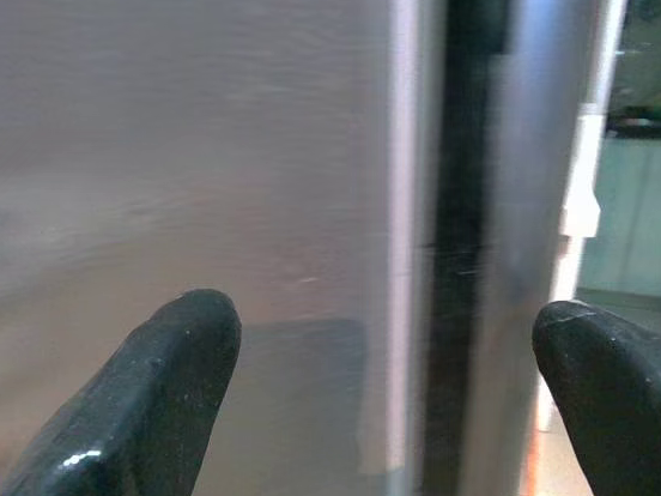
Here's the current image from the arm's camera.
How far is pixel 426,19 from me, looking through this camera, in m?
Roughly 0.102 m from the viewpoint.
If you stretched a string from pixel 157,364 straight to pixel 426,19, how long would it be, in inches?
Somewhere around 3.4 in.
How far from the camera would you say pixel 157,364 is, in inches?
Maybe 2.7 in.
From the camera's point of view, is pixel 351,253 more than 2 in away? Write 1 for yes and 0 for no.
1
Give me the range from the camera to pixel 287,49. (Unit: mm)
Its depth is about 111 mm.
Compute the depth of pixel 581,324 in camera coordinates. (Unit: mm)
Close to 84 mm.
